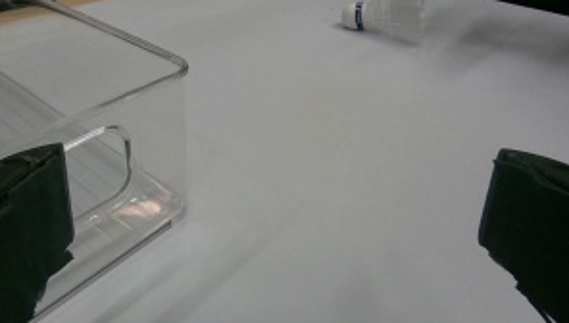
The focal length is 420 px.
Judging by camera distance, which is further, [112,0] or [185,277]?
[112,0]

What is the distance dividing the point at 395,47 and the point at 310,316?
0.30m

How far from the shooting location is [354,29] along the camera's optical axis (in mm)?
432

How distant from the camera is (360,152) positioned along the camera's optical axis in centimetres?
26.2

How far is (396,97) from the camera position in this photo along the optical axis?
325 mm

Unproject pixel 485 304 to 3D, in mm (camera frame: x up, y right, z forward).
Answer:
(-60, 84, 188)

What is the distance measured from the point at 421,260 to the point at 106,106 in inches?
6.06

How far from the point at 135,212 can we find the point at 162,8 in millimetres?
324

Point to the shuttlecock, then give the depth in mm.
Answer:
(391, 8), 420 mm

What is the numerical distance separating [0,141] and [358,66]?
274 millimetres

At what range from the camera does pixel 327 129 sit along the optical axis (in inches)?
10.96

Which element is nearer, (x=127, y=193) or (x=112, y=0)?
(x=127, y=193)

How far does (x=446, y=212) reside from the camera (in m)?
0.23

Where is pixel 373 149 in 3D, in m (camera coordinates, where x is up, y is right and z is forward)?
(0.008, 0.055, 0.268)

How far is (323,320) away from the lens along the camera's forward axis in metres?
0.17

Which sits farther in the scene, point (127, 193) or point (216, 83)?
point (216, 83)

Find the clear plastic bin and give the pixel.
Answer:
(2, 118)

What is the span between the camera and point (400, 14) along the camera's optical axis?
0.42m

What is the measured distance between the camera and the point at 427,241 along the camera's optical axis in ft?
0.69
